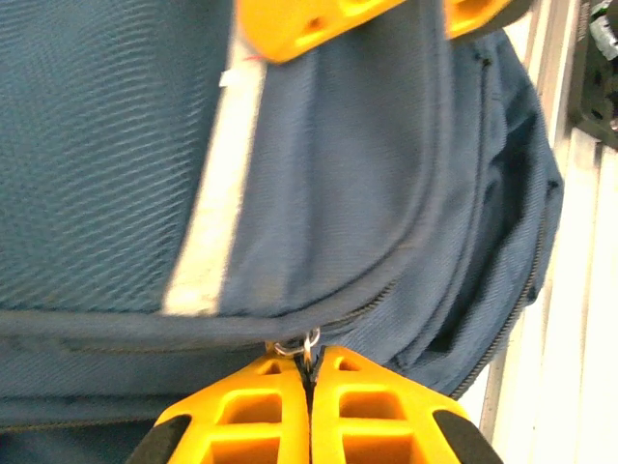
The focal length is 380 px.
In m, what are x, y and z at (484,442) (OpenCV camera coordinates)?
(0.026, 0.031, 0.054)

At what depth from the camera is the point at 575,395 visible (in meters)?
0.215

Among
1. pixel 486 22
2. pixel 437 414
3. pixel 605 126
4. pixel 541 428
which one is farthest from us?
pixel 605 126

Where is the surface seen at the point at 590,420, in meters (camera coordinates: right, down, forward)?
(0.163, 0.109, 0.214)

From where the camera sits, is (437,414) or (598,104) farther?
(598,104)

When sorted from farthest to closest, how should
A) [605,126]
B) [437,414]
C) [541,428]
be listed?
[605,126], [541,428], [437,414]

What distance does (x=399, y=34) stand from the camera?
88 mm

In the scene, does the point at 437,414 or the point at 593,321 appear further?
the point at 593,321

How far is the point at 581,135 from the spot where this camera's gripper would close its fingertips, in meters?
0.293

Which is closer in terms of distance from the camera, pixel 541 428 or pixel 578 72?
pixel 541 428

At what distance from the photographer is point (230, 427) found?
5.9 cm

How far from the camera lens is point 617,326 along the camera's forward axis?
23.6 cm

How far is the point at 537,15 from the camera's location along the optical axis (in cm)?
30.0

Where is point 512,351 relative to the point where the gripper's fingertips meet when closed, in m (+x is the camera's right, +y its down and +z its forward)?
(0.116, 0.034, 0.117)

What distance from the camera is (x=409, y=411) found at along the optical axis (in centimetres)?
6.2

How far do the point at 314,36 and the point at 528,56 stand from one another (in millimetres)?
277

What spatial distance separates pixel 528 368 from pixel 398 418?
0.625ft

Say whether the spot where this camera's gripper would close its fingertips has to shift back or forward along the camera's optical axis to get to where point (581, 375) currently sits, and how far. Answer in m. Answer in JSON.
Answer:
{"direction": "forward", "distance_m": 0.126}

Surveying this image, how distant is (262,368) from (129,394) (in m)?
0.045

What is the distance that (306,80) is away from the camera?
0.092 meters

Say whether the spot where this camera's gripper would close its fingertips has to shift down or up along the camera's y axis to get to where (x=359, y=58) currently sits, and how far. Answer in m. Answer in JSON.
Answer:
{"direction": "up", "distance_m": 0.077}

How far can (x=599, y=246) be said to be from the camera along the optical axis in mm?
250

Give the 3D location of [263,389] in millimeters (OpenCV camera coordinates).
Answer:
(-8, 30, 71)

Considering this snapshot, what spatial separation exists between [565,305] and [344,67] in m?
0.221

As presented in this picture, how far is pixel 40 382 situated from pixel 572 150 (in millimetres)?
327

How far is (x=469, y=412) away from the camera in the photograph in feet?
0.636

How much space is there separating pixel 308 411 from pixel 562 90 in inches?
12.80
